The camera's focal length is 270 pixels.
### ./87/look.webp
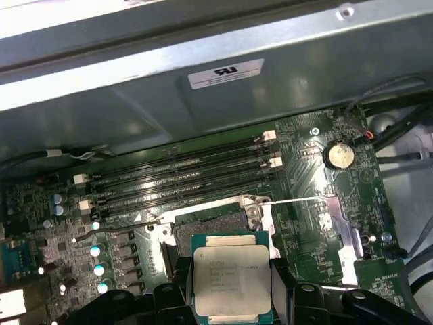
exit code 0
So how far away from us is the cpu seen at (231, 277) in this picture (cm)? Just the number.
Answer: 15.0
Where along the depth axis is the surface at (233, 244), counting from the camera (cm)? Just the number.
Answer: 15.4
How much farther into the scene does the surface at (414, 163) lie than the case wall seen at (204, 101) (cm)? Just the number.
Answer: 8.9
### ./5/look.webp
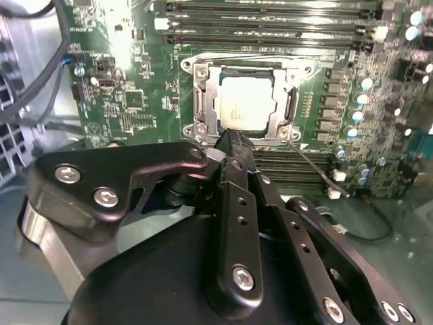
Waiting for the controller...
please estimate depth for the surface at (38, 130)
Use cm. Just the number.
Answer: 25.3
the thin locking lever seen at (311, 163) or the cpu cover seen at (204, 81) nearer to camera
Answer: cpu cover
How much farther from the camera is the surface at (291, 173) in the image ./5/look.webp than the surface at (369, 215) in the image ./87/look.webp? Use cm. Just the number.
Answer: 3.7
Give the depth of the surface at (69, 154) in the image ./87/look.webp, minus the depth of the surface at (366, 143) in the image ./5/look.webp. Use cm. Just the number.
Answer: -4.5
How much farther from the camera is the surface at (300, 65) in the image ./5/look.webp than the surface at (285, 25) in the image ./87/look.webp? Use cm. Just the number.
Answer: 13.4
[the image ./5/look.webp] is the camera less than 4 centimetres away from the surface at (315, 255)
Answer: no
